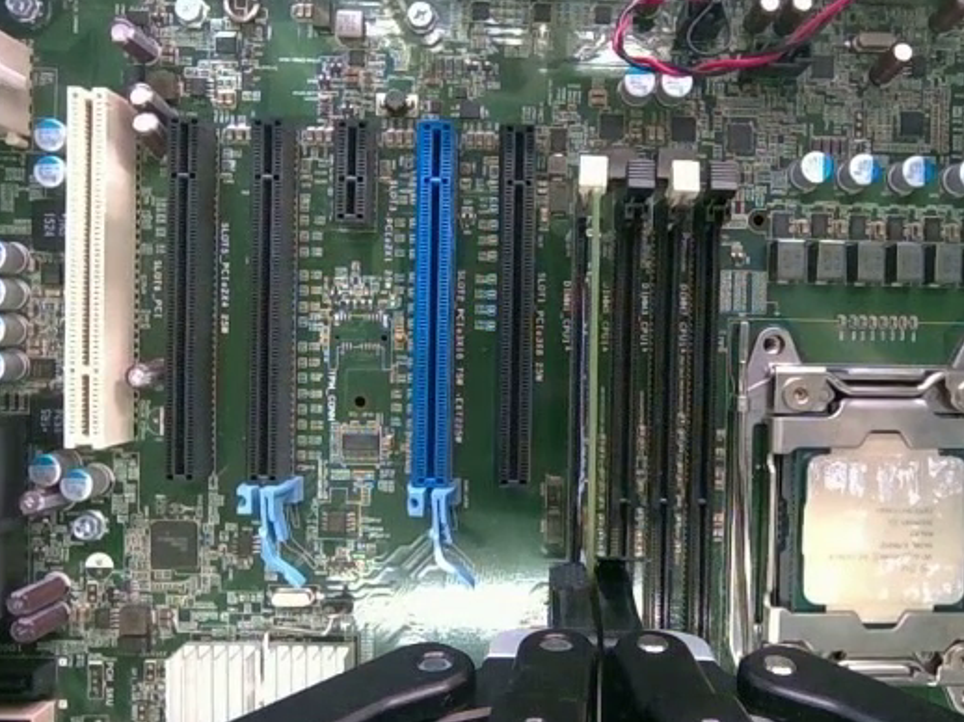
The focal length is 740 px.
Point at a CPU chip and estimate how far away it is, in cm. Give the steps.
Position in the image: (884, 534)
Edge pixels: (884, 434), (884, 622)
Apparent size = 622 - 434 = 188 px
Physical size ≈ 4.9 cm
Depth = focal length * physical size / apparent size = 740 * 4.9 / 188 = 19.3 cm
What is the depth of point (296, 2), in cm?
18.6
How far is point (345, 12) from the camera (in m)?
0.187
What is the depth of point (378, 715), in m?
0.088
